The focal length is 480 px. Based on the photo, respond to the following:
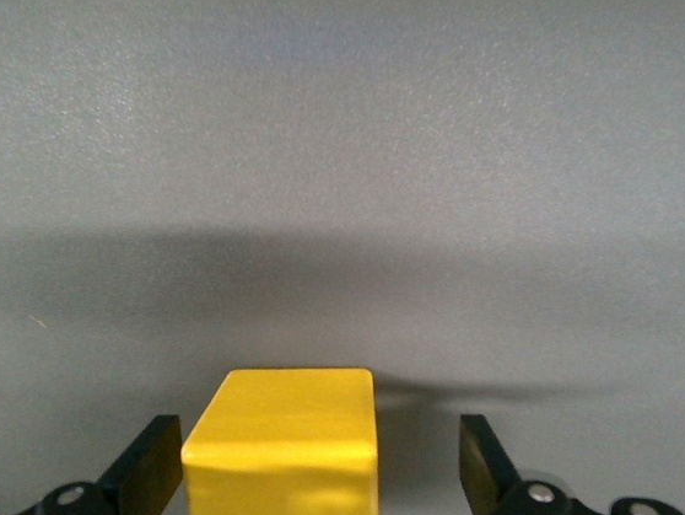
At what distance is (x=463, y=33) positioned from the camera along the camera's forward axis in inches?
5.68

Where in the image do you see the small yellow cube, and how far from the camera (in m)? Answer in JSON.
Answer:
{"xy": [285, 459], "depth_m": 0.109}

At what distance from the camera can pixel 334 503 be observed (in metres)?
0.11

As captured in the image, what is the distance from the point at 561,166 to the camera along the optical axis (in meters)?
0.15

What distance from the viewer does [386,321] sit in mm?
159

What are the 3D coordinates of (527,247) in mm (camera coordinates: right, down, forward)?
(60, -3, 155)

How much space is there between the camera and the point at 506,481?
11.2 centimetres

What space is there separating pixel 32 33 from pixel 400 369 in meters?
0.16

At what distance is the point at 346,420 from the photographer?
122mm

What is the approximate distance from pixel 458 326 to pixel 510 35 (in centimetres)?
9.3

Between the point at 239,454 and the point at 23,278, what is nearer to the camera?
the point at 239,454

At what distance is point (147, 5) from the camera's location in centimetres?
14.4

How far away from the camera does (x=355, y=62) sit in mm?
146

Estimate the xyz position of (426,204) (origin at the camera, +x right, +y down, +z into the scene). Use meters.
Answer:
(0.027, -0.017, 0.153)

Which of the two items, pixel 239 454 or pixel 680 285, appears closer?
pixel 239 454

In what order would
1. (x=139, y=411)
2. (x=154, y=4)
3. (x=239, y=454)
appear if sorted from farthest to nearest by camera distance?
1. (x=139, y=411)
2. (x=154, y=4)
3. (x=239, y=454)

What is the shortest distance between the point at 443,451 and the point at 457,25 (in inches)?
5.53

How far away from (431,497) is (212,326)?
99mm
